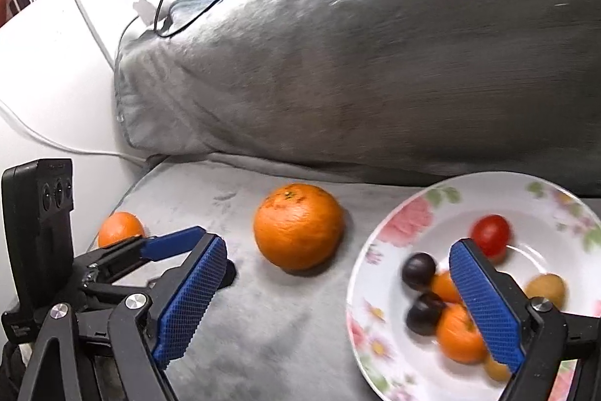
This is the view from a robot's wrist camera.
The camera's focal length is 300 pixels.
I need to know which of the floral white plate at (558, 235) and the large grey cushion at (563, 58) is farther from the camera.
The floral white plate is further away.

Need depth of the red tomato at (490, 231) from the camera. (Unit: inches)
Somewhere near 6.9in.

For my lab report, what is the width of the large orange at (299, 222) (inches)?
The large orange at (299, 222): about 2.7in.

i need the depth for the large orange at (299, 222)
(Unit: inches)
Somewhere near 8.5in.

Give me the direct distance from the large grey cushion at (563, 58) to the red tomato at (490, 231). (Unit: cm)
~11.9cm

